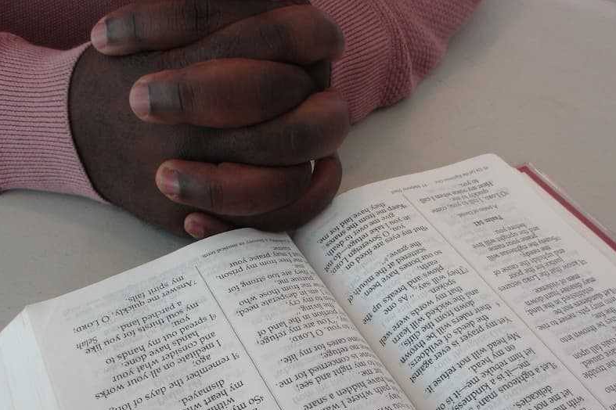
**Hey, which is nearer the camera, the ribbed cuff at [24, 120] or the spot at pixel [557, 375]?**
That's the spot at pixel [557, 375].

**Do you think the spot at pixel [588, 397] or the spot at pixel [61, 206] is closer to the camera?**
Going with the spot at pixel [588, 397].

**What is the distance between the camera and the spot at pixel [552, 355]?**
28.6 centimeters, roughly.

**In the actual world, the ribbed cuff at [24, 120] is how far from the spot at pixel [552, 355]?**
I get 25.5 centimeters.

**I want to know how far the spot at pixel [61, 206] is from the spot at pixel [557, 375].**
It comes to 23.7 centimeters.

